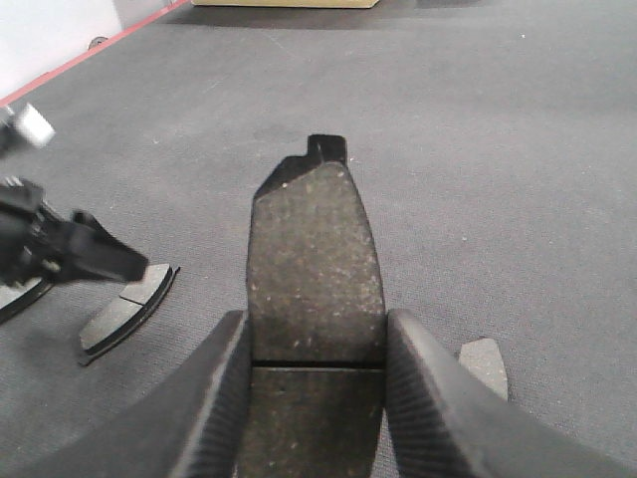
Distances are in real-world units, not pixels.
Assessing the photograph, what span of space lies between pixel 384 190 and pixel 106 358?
311 millimetres

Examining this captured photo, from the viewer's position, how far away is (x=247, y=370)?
0.112 m

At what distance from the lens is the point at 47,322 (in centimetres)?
44.9

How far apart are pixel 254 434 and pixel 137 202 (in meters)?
0.502

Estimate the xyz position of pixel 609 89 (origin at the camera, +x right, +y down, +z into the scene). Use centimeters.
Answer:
(37.6, -17.2, 63.4)

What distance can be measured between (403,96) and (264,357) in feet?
2.057

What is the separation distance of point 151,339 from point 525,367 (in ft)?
0.964

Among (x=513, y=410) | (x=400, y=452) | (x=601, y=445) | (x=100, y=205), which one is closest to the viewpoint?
(x=513, y=410)

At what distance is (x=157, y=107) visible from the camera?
77.4 cm

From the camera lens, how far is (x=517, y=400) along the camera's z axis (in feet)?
1.085

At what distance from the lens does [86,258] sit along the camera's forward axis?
0.331m

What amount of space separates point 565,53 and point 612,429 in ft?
1.961

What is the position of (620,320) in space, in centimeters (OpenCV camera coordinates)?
(22.6, 7.2, 36.7)

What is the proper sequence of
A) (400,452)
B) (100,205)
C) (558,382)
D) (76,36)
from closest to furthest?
1. (400,452)
2. (558,382)
3. (100,205)
4. (76,36)

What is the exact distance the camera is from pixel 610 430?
1.010ft

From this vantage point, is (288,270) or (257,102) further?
(257,102)

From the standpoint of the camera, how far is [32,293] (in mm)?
467

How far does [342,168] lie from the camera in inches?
4.75

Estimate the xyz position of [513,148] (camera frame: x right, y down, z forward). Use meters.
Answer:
(0.222, -0.084, 0.558)

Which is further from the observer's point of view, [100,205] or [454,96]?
[454,96]

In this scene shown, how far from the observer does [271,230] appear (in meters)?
0.119

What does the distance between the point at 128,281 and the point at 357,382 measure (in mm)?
278

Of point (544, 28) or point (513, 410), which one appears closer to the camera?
point (513, 410)
